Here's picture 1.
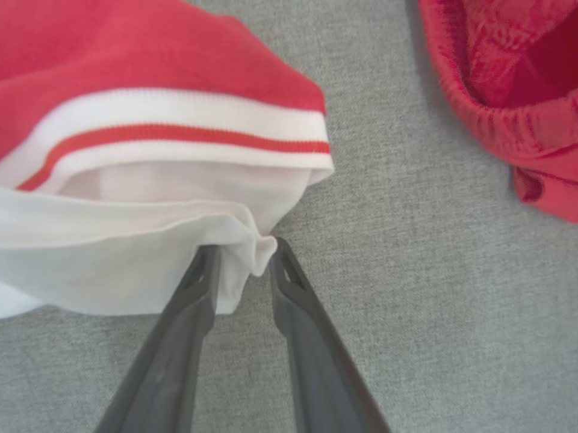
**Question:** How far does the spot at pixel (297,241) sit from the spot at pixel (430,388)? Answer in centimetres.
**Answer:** 8 centimetres

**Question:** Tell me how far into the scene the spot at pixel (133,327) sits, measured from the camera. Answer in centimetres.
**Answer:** 10 centimetres

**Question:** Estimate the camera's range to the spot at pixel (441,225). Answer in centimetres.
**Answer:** 12 centimetres

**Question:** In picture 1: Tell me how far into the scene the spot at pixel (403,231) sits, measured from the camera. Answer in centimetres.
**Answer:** 12 centimetres

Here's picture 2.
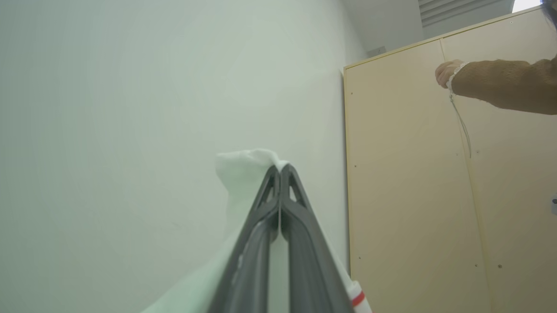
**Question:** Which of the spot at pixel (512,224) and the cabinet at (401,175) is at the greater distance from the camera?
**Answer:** the cabinet at (401,175)

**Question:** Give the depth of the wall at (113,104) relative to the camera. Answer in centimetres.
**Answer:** 44 centimetres

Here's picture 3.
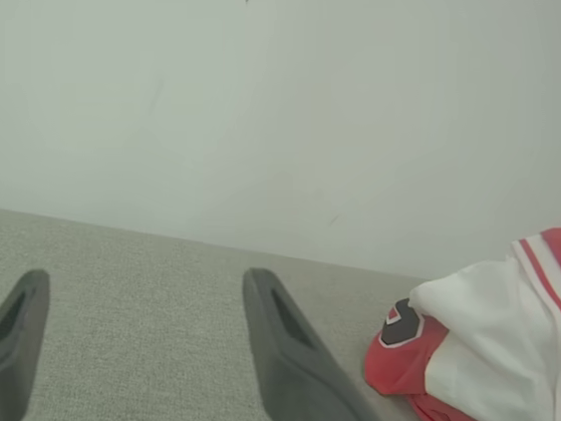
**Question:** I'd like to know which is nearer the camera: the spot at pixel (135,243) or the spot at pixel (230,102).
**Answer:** the spot at pixel (135,243)

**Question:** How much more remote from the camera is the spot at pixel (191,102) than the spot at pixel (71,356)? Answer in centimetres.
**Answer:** 36 centimetres

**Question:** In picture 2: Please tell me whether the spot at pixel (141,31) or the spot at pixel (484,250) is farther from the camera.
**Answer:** the spot at pixel (484,250)

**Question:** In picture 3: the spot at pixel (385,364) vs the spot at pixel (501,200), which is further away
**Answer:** the spot at pixel (501,200)

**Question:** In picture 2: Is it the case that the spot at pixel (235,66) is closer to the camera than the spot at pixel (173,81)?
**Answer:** nope

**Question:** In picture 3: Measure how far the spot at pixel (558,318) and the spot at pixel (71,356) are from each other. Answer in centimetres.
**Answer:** 27 centimetres

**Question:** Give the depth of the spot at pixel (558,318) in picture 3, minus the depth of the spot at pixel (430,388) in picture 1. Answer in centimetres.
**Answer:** 17 centimetres

